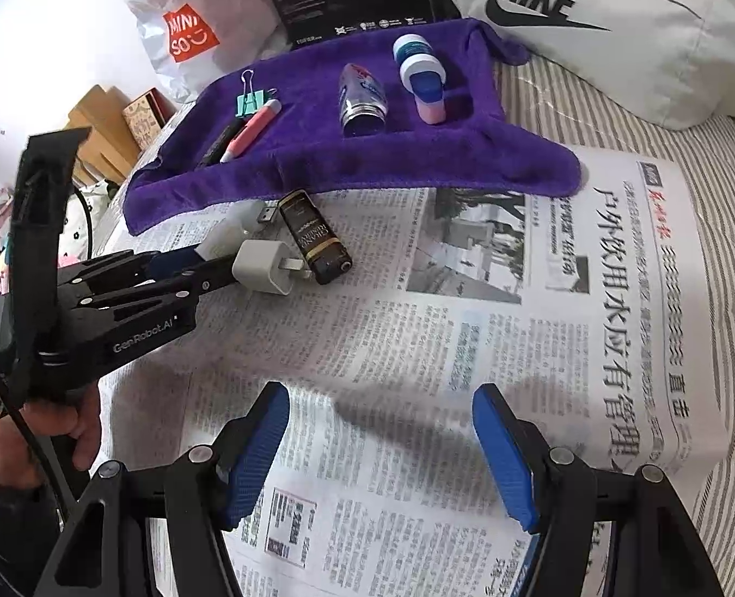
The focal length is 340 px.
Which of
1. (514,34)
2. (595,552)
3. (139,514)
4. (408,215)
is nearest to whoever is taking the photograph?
(139,514)

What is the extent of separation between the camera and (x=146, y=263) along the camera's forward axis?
189 millimetres

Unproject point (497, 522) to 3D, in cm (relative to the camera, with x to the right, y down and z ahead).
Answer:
(5.4, 9.4, 10.9)

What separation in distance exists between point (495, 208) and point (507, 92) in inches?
5.44

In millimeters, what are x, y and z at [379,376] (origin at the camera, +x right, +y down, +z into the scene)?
(6, 36, 152)

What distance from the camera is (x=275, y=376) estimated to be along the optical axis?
163 mm

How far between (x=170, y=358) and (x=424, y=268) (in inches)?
6.72

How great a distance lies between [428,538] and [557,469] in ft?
0.269

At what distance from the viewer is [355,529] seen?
0.404 feet

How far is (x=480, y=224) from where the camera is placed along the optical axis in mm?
177

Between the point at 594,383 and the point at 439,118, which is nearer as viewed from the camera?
the point at 594,383

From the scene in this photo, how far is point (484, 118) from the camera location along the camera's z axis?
0.517 feet

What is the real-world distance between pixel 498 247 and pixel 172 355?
211 millimetres

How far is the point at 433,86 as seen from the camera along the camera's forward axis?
7.49 inches

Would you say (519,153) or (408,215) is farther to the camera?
(408,215)

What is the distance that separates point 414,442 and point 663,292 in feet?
0.492

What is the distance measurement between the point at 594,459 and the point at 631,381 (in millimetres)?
42

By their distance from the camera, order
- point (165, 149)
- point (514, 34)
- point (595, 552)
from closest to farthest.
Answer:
point (595, 552) < point (514, 34) < point (165, 149)

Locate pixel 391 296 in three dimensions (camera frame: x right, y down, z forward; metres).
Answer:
(0.013, -0.001, 0.175)

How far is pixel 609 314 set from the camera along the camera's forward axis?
5.21 inches

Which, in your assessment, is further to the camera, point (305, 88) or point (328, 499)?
point (305, 88)

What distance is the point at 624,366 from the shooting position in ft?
0.391

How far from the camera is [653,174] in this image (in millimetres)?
143
